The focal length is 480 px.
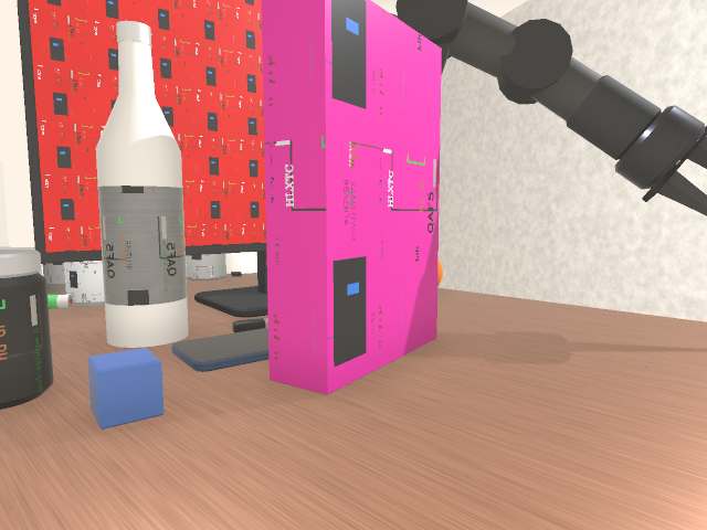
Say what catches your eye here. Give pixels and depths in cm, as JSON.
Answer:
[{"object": "box", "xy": [348, 189], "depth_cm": 34.0}, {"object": "bottle", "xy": [140, 207], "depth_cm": 44.2}, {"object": "cube", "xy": [125, 387], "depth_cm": 28.7}, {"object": "plug", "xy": [250, 325], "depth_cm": 50.4}]

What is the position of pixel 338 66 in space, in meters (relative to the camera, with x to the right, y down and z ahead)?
(-0.010, -0.132, 0.322)

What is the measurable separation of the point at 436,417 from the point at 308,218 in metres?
0.153

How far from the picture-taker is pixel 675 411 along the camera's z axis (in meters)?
0.306

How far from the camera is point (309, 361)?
13.39 inches

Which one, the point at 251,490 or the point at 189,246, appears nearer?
the point at 251,490

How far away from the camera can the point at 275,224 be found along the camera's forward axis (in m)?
0.347

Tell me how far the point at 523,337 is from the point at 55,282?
0.696 metres

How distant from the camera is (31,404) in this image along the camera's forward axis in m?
0.319

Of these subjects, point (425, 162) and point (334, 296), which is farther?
point (425, 162)

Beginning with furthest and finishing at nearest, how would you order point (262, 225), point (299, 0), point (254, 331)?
point (262, 225) → point (254, 331) → point (299, 0)

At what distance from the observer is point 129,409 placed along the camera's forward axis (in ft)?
0.949

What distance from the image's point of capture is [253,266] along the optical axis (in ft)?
3.331

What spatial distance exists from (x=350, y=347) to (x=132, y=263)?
0.230 metres

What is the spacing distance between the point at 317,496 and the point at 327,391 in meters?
0.119

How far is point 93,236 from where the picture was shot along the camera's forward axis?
21.32 inches

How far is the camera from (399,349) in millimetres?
418

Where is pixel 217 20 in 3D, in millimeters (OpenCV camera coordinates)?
(-171, -306, 607)
